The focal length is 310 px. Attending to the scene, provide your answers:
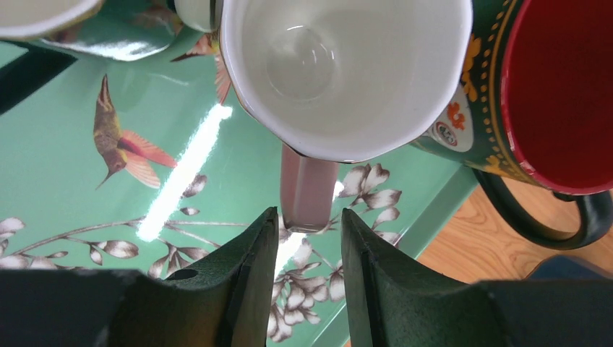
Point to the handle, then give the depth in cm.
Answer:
(307, 188), 12.2 cm

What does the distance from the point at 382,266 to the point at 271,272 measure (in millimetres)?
51

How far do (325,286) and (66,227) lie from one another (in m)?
0.18

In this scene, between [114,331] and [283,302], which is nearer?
[114,331]

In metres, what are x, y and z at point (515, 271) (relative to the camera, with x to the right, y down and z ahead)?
(0.191, 0.089, 0.291)

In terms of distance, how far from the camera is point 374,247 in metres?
0.10

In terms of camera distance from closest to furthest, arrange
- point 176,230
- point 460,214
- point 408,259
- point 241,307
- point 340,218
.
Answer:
1. point 241,307
2. point 408,259
3. point 176,230
4. point 340,218
5. point 460,214

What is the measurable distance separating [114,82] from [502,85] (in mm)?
203

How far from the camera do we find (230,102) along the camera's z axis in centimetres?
20.1

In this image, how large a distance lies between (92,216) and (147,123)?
0.233 feet

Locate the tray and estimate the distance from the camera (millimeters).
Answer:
[87,87], 184 millimeters

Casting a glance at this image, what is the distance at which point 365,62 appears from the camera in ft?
0.42

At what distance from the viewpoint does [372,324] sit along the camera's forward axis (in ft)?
0.24

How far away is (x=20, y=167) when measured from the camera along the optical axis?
186 millimetres

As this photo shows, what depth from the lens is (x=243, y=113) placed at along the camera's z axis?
8.04 inches

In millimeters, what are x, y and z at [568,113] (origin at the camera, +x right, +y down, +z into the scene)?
(140, -34, 169)

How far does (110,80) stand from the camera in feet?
0.61

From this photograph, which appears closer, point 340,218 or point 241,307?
point 241,307

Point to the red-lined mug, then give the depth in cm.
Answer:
(564, 94), 17.4 cm

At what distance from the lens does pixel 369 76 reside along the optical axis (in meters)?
0.13
